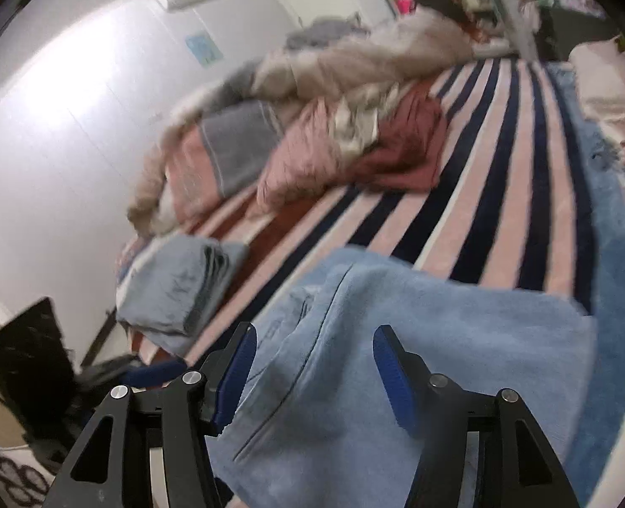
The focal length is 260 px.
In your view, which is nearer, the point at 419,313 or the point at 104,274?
the point at 419,313

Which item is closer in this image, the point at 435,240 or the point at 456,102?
the point at 435,240

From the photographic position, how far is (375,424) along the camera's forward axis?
10.6 centimetres

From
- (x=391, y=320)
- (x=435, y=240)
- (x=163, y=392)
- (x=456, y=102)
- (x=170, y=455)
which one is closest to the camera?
(x=170, y=455)

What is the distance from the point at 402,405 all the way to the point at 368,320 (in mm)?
77

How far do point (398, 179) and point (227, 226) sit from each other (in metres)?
0.348

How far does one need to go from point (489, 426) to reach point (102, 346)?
273.4 cm

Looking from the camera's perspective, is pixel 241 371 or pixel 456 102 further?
pixel 456 102

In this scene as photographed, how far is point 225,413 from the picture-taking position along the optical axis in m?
0.067

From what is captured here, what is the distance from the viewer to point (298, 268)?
329 mm

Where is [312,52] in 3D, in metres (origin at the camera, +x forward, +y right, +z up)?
(0.571, 0.000, 0.579)

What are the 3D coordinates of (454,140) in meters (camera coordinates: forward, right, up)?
(0.369, 0.248, 0.200)

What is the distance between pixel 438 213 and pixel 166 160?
749 millimetres

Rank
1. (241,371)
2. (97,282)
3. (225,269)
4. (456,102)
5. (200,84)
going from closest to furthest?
1. (241,371)
2. (225,269)
3. (456,102)
4. (97,282)
5. (200,84)

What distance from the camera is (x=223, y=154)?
60.2 centimetres

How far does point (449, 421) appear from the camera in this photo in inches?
2.04

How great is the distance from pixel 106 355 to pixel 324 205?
249.4cm

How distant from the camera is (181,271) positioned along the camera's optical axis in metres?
0.385

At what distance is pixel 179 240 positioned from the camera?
0.493 m

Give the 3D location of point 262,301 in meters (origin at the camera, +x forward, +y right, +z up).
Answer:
(0.317, -0.063, -0.060)

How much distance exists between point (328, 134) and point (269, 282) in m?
0.271

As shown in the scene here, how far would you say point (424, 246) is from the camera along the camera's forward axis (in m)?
0.262

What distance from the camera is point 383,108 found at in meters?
0.424
